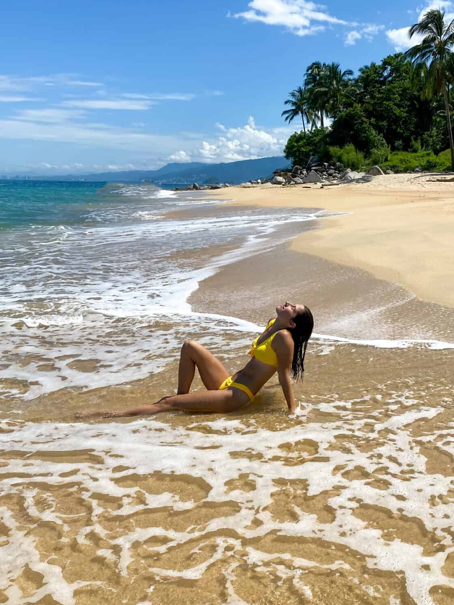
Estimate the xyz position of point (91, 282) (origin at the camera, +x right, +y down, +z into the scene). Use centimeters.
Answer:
(-253, -37, 952)

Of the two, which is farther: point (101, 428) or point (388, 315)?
point (388, 315)

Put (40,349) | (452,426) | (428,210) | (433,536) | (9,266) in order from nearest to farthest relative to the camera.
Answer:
(433,536) → (452,426) → (40,349) → (9,266) → (428,210)

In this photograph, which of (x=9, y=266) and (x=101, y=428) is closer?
(x=101, y=428)

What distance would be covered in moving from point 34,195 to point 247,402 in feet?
177

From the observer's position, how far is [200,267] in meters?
10.5

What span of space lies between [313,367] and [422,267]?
420 centimetres

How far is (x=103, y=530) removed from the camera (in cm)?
273

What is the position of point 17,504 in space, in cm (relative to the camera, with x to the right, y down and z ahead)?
(-124, 120, 301)

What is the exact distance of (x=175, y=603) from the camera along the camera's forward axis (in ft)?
7.28

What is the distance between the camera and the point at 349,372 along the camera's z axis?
475 cm

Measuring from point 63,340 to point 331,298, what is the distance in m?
3.75

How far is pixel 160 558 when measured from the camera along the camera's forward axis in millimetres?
2497

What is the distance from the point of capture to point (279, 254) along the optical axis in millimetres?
11006

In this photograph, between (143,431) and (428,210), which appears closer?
(143,431)

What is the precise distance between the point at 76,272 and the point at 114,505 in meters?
8.31

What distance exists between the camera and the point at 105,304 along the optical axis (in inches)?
308

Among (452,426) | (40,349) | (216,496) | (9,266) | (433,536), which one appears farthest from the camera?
(9,266)

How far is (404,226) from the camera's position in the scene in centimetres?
1264

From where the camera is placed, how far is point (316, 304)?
7156 mm

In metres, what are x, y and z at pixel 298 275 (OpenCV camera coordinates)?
(1.25, -0.48, 8.81)

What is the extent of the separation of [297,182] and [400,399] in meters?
46.5

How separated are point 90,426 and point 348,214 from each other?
607 inches
